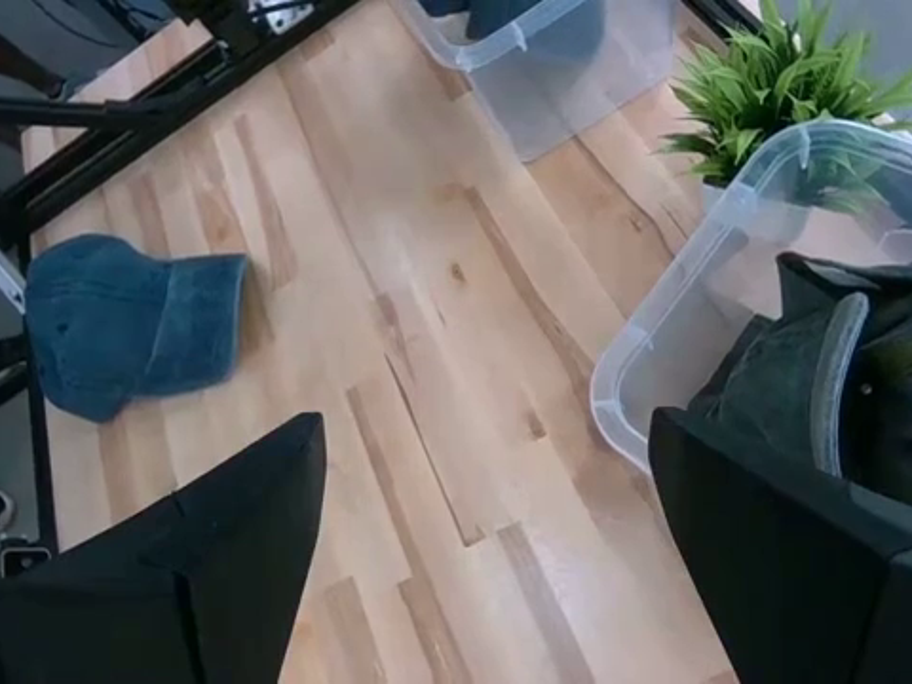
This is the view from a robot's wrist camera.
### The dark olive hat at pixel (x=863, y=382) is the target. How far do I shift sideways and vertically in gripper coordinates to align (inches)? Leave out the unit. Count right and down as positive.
7.3, 2.4

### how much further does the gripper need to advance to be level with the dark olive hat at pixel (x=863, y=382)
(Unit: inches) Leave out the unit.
6.4

